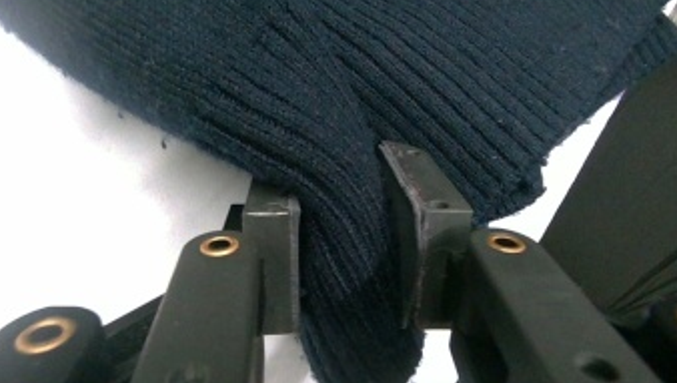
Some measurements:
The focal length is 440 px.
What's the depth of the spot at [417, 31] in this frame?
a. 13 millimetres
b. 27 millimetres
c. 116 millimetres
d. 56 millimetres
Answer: c. 116 millimetres
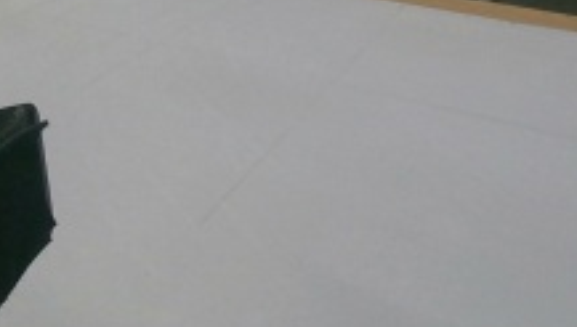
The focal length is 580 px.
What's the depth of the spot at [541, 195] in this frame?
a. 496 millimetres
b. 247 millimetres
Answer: b. 247 millimetres
